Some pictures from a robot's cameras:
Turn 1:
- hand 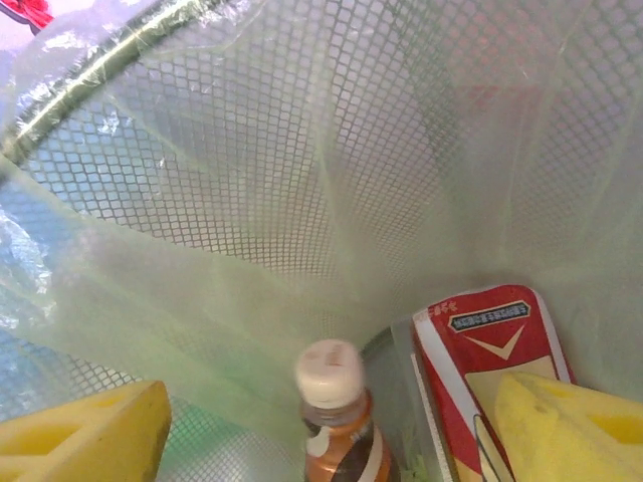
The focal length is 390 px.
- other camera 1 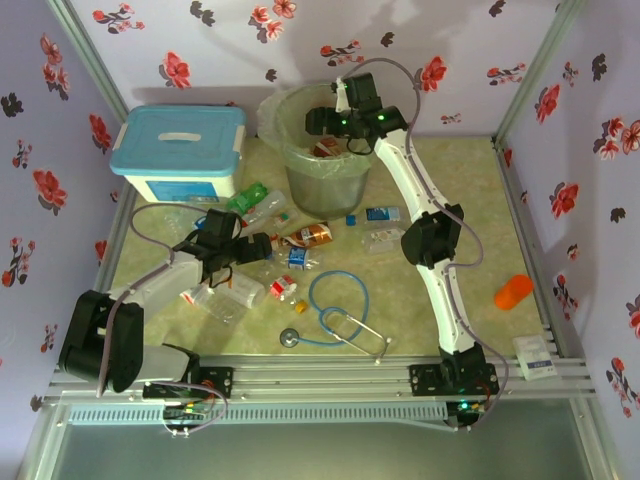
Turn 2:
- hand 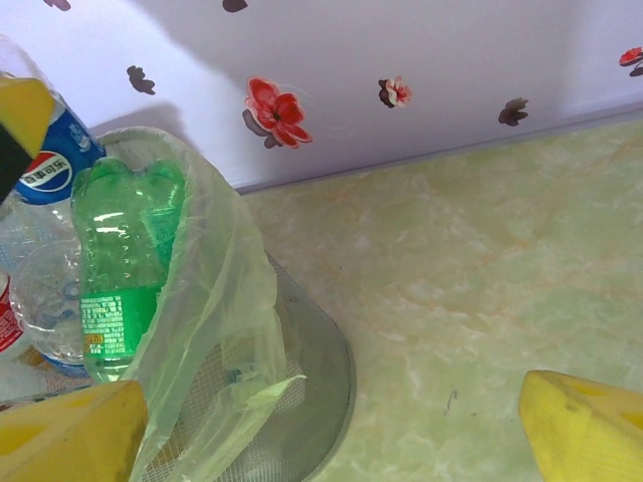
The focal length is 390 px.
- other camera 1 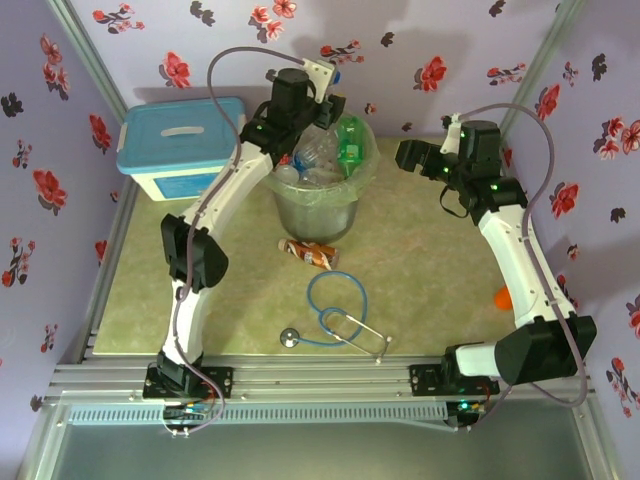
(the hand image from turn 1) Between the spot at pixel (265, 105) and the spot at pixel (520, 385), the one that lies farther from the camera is the spot at pixel (265, 105).
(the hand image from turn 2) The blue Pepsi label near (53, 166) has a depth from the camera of 8 inches.
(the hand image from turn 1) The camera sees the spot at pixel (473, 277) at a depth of 8 inches.
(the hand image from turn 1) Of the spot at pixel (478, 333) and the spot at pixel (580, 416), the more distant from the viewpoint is the spot at pixel (478, 333).
